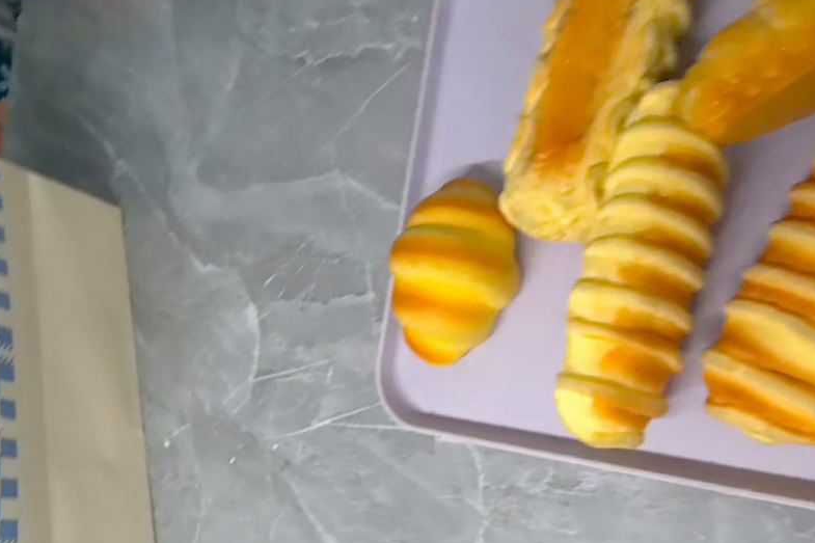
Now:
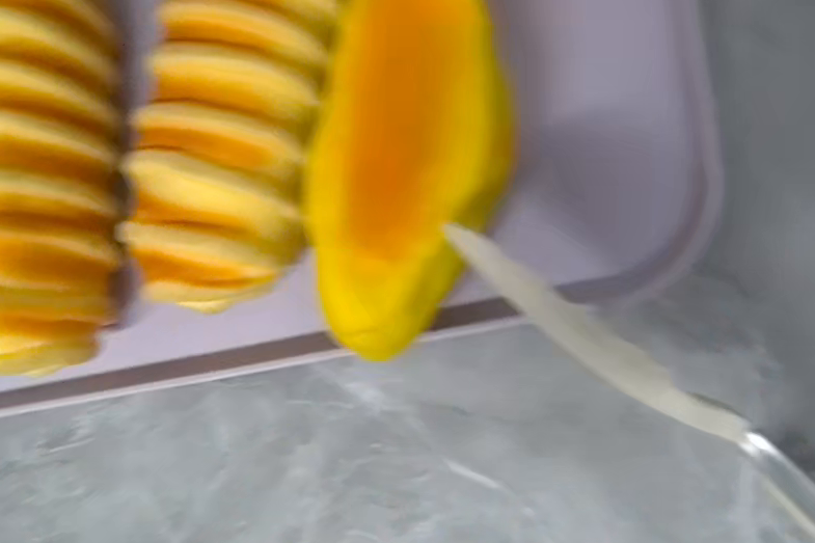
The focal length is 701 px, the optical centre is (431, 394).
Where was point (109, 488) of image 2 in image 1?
[600, 540]
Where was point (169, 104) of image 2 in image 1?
[798, 275]
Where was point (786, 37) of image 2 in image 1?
out of view
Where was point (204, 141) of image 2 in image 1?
out of view
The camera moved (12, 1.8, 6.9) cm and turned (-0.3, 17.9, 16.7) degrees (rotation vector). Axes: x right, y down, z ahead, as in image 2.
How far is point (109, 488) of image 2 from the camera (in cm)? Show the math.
In image 1: (600, 540)
Lens distortion: small, but non-square pixels can throw off triangulation
Depth by eye ≈ 28.1 cm
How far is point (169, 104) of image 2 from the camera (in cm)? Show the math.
In image 1: (798, 275)
Lens distortion: small, but non-square pixels can throw off triangulation
Depth by eye ≈ 22.7 cm
